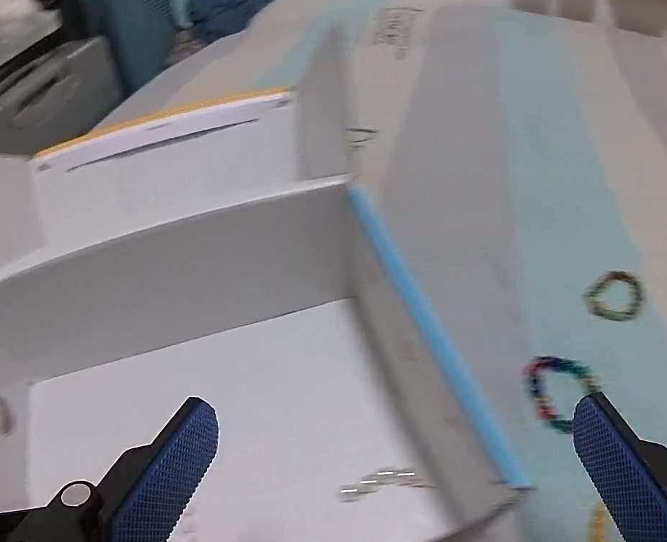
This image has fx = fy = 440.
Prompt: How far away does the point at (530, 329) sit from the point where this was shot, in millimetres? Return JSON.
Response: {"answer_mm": 344}

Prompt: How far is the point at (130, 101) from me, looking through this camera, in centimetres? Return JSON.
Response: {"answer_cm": 81.5}

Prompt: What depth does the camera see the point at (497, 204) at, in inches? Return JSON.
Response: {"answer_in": 18.3}

